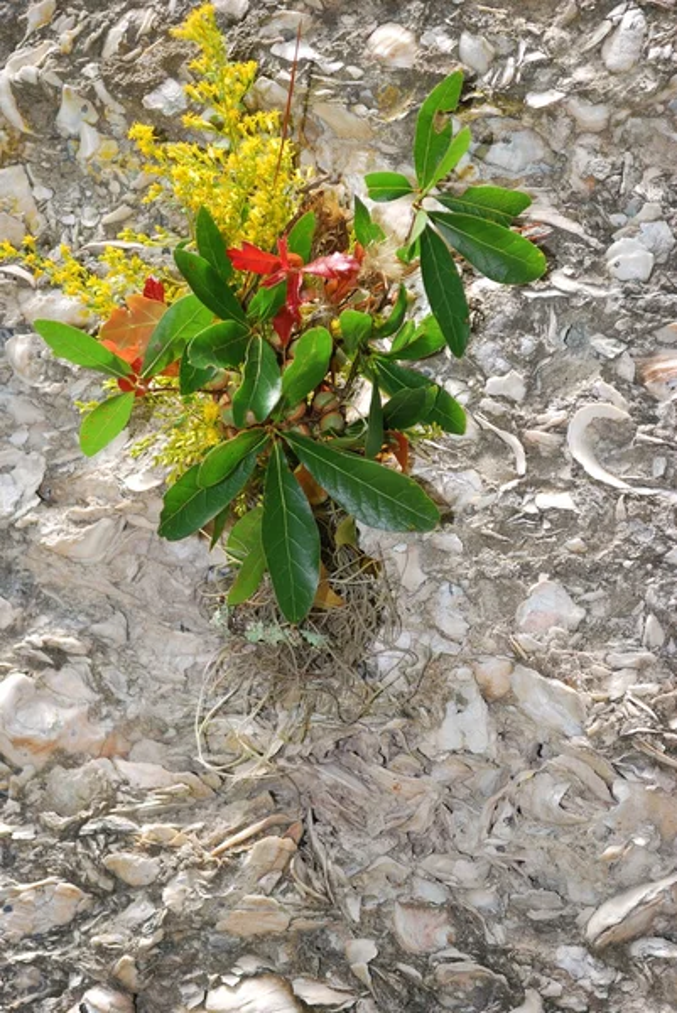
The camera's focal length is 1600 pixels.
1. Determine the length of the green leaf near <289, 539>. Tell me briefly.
Around 4.3 inches long.
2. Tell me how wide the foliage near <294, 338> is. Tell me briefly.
Around 10.3 inches, I'd say.
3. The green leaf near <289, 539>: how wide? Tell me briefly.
roughly 1.3 inches
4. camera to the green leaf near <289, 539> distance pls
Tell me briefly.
I'd say 38.2 inches.
